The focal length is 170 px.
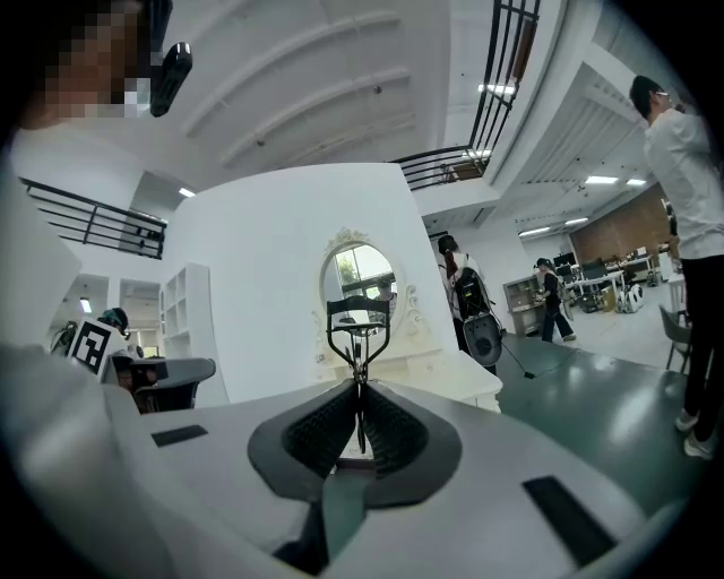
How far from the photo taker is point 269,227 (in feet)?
3.95

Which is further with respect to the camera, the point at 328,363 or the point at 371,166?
the point at 371,166

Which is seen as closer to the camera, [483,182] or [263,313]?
[263,313]

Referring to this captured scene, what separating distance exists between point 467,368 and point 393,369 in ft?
1.16

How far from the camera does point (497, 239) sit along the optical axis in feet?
11.45

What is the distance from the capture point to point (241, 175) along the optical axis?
3706 mm

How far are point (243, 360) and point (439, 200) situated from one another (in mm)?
3349

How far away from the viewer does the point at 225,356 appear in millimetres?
1234

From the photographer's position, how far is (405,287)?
905 mm

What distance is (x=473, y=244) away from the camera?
362.7 cm

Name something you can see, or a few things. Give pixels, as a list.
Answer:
- eyelash curler (358, 321)

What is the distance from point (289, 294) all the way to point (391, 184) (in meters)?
1.00

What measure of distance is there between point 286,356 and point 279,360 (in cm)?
7.0

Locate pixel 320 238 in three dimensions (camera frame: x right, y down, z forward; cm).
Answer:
(-27.7, -35.5, 105.9)

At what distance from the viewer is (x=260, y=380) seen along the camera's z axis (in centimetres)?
109.4

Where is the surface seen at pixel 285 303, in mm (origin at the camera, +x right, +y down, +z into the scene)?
(-518, 73, 1075)

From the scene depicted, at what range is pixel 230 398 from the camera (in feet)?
3.90

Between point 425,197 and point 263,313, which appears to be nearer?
point 263,313
